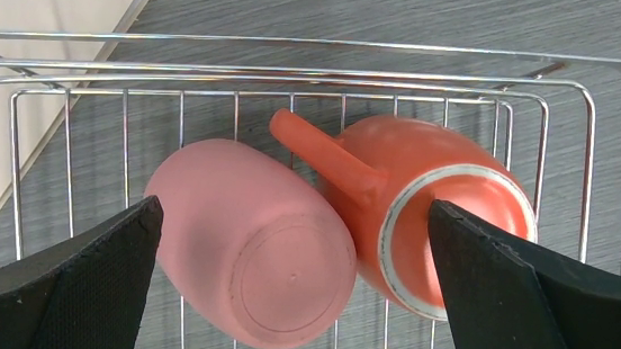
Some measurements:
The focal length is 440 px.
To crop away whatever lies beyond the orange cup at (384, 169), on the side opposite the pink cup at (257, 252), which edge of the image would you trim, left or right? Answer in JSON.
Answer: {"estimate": "right"}
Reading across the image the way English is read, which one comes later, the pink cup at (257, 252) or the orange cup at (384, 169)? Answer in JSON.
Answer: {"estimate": "the orange cup"}
